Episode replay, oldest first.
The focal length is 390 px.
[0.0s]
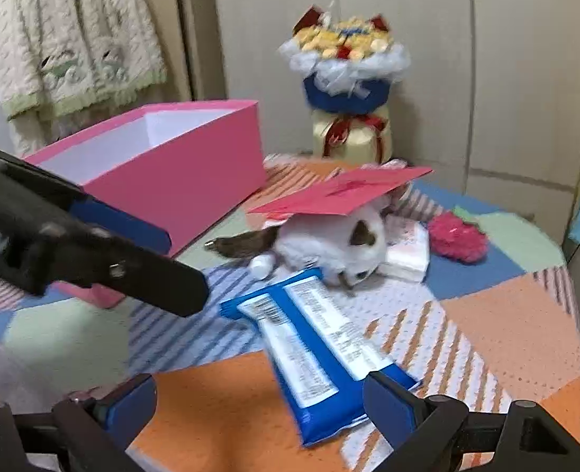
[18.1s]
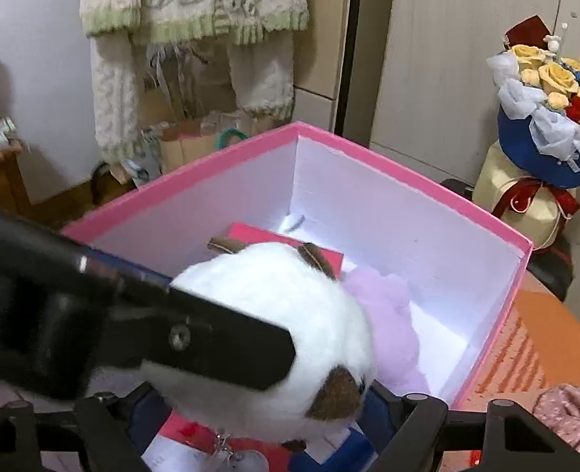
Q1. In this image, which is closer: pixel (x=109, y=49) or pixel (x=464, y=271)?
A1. Pixel (x=464, y=271)

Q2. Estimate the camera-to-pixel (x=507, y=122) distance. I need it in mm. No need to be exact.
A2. 535 mm

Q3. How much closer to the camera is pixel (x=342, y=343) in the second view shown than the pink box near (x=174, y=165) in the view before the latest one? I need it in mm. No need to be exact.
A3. 239 mm

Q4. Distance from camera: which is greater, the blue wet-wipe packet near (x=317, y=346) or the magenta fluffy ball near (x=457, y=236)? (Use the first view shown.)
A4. The magenta fluffy ball

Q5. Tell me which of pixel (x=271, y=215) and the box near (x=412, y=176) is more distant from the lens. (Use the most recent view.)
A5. Pixel (x=271, y=215)

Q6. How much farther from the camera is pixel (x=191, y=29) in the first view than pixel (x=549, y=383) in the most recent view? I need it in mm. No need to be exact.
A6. 895 mm

